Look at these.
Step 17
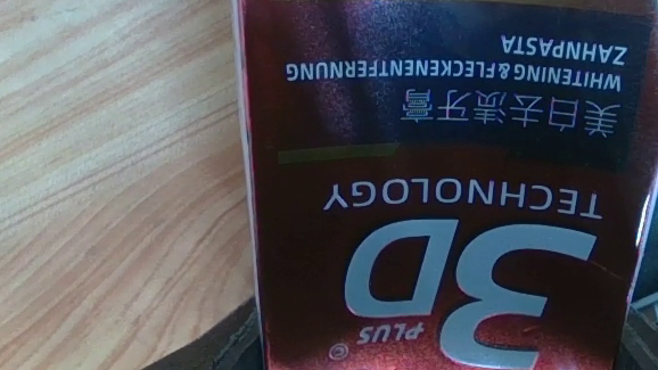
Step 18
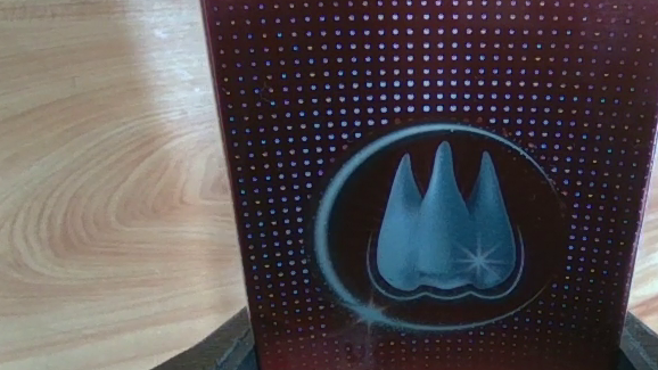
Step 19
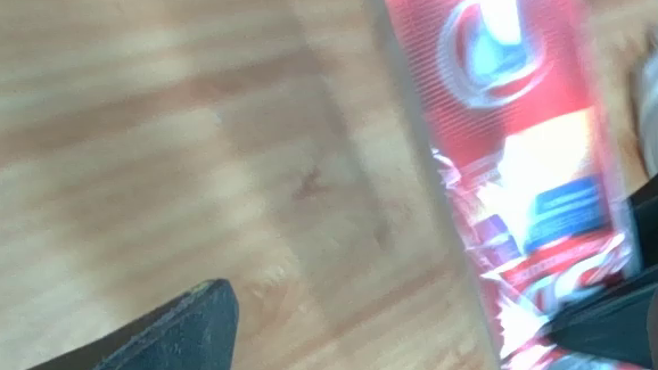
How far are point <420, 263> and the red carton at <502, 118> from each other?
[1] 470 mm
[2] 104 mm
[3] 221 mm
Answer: [3] 221 mm
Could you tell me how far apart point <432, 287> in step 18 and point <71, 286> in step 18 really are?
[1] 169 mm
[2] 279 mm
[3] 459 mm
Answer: [1] 169 mm
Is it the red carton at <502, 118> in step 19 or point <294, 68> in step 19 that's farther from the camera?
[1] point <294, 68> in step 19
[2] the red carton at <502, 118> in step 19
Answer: [1] point <294, 68> in step 19
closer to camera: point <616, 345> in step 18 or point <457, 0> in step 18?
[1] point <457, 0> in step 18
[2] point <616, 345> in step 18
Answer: [1] point <457, 0> in step 18
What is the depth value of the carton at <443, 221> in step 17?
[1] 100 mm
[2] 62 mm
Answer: [1] 100 mm
